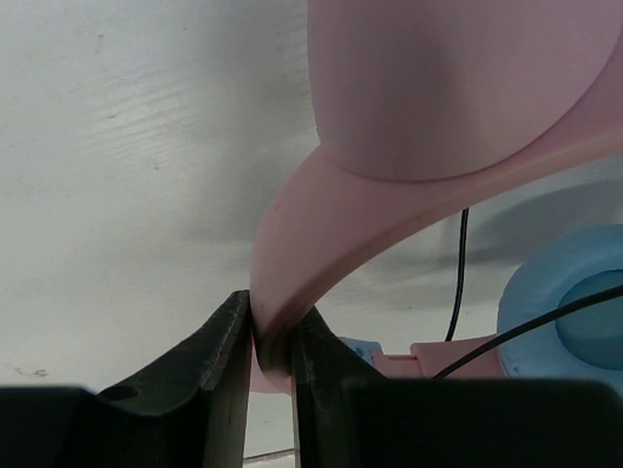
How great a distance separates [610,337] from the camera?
7.12 inches

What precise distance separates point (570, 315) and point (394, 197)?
0.13 m

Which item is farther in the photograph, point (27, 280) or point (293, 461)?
point (293, 461)

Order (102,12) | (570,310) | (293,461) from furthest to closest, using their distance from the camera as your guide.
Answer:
(293,461)
(570,310)
(102,12)

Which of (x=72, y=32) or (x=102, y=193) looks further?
(x=102, y=193)

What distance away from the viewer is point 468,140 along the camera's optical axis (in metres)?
0.09

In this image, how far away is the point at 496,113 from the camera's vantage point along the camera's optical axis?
88 mm

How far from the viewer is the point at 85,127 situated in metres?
0.18

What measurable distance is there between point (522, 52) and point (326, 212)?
0.05 metres

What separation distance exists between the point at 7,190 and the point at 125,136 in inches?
2.25

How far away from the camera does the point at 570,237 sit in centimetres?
19.1

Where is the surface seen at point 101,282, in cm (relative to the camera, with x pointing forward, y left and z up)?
(22.7, 10.3, -2.4)

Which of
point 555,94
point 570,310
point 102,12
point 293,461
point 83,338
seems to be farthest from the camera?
point 293,461

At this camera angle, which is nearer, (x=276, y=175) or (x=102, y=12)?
(x=102, y=12)

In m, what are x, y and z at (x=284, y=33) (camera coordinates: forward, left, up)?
(0.168, 0.009, 0.070)

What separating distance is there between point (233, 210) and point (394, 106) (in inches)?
4.95

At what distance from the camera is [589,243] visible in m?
0.19

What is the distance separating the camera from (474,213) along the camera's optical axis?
0.23 m

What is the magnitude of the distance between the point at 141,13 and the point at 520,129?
0.13 meters

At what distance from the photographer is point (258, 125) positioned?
0.614 feet

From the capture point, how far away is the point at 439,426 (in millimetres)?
32

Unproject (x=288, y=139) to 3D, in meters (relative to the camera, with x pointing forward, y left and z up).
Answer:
(0.193, 0.009, 0.038)

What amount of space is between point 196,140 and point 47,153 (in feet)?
0.19
